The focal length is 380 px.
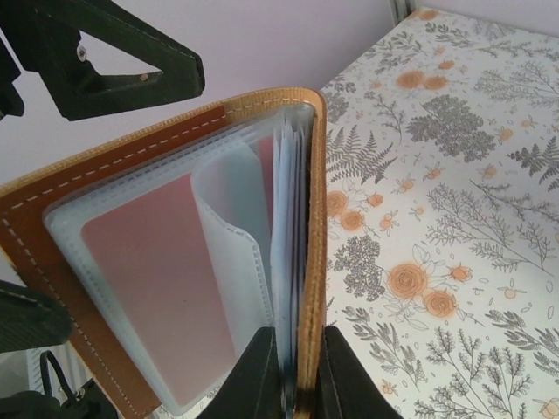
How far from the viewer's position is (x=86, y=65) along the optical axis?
6.41 inches

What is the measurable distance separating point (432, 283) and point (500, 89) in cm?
28.7

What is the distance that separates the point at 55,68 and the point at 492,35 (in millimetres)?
596

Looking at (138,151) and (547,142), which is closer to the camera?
(138,151)

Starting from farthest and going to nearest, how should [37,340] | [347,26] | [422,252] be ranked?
[347,26] → [422,252] → [37,340]

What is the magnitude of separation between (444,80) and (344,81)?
162mm

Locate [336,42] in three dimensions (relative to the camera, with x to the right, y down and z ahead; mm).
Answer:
(100, -293, 653)

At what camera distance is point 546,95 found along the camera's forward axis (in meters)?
0.447

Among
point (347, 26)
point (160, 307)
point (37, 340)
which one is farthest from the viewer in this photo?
point (347, 26)

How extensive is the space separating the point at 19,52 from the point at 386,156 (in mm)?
428

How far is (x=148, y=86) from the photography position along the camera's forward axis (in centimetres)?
14.7

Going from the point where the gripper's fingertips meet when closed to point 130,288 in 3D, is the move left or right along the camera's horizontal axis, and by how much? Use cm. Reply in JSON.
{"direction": "left", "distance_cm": 4.4}

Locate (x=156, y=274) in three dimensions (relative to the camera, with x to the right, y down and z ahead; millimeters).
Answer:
(-33, 17, 101)

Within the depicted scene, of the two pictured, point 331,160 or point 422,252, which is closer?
point 422,252

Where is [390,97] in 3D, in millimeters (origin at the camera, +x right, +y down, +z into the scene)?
(168, -169, 561)

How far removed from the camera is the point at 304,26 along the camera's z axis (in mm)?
606

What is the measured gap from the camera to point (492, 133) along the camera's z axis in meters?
0.451

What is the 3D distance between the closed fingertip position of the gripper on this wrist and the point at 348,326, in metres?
0.324

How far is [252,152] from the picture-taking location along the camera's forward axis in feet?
0.316

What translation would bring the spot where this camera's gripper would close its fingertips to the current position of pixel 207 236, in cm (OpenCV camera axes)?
(-2.5, -2.7, 0.7)

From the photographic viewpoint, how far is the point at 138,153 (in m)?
0.087

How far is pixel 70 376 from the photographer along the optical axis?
1.707 ft

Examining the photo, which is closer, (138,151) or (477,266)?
(138,151)

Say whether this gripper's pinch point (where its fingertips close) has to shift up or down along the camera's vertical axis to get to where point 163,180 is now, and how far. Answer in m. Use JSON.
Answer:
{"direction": "up", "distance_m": 0.042}

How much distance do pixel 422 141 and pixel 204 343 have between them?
1.460 ft

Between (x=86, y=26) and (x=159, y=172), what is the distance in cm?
8.2

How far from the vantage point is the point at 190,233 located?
0.100 metres
